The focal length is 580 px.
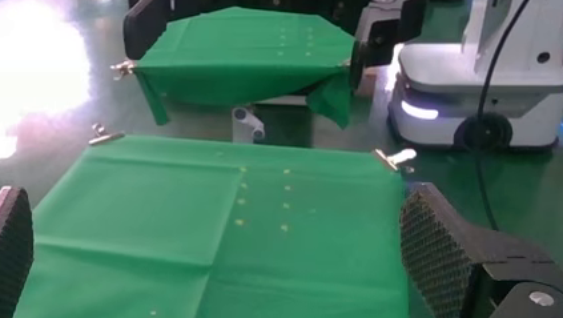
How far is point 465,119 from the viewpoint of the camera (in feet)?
8.30

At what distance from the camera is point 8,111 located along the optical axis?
281.6 cm

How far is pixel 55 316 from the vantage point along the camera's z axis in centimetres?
73.1

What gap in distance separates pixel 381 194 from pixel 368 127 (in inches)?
64.39

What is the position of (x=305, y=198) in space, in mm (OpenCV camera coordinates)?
(37, 71, 1039)

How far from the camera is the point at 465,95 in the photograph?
2486 mm

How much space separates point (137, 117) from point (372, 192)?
200.6 centimetres

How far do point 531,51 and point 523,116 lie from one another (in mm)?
275

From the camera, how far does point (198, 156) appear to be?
3.695ft

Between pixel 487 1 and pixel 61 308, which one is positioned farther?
pixel 487 1

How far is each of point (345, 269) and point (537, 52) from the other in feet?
5.74

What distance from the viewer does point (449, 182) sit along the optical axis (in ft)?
7.79

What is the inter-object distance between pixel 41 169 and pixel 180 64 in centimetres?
112.9

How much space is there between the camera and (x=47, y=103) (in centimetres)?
292.5

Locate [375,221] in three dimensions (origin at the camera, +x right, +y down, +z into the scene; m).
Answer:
(0.151, 0.105, 1.003)

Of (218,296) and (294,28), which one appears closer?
(218,296)

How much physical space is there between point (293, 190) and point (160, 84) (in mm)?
737

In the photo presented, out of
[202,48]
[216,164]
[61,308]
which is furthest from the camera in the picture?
[202,48]

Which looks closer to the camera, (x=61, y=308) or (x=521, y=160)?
(x=61, y=308)

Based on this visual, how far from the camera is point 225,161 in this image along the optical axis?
43.98 inches

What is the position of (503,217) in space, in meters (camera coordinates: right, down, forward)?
(0.742, 0.203, 2.131)

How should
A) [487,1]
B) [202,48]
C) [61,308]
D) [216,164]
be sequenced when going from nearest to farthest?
1. [61,308]
2. [216,164]
3. [202,48]
4. [487,1]

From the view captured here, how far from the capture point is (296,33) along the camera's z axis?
72.79 inches
